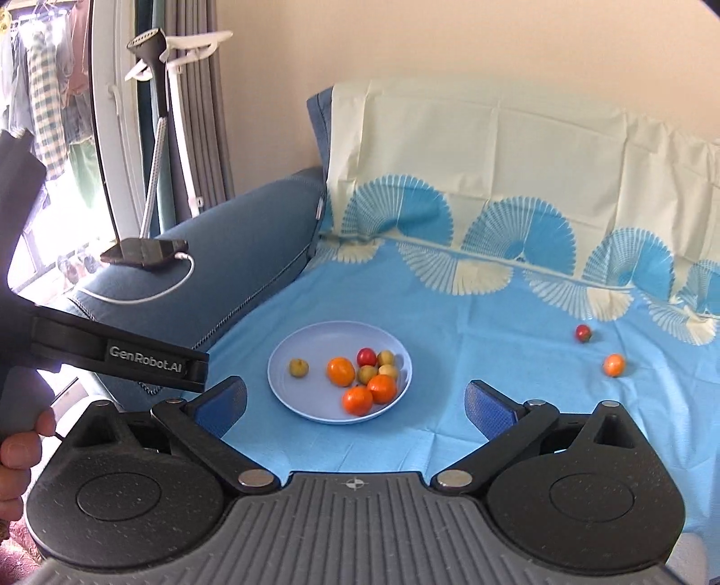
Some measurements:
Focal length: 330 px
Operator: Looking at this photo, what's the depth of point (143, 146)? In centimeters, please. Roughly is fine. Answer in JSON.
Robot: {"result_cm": 79}
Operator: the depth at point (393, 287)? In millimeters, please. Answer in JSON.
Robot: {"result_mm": 634}
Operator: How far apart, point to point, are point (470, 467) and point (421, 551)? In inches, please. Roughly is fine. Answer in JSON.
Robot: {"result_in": 1}
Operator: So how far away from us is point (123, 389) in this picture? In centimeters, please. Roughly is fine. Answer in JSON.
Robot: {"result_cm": 32}
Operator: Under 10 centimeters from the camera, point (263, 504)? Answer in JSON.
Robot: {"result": true}
